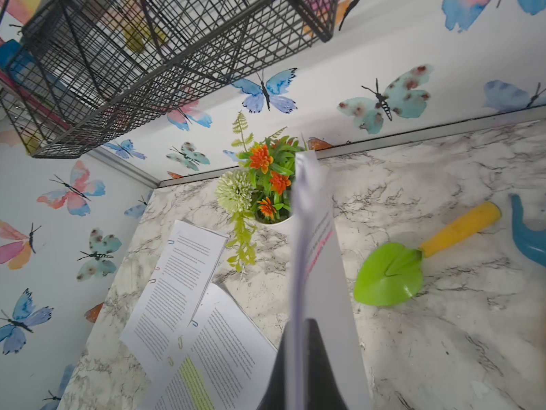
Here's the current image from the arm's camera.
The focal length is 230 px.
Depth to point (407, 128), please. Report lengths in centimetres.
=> Roughly 40.0 centimetres from the viewpoint.
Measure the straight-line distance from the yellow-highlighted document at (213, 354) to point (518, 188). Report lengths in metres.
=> Around 0.528 metres, point to point.
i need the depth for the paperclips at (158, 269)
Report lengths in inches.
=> I'd say 25.2 inches.
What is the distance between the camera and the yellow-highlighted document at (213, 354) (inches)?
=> Roughly 17.0 inches.
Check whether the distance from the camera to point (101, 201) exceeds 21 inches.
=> yes
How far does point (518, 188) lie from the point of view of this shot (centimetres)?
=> 26.3 centimetres.
